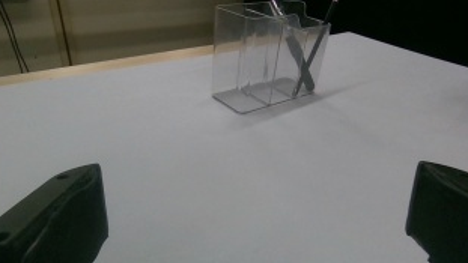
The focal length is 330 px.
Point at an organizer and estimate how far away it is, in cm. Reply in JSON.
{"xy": [268, 56], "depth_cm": 33.2}
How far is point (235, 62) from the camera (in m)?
0.335
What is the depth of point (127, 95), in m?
0.372
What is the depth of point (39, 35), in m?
1.287
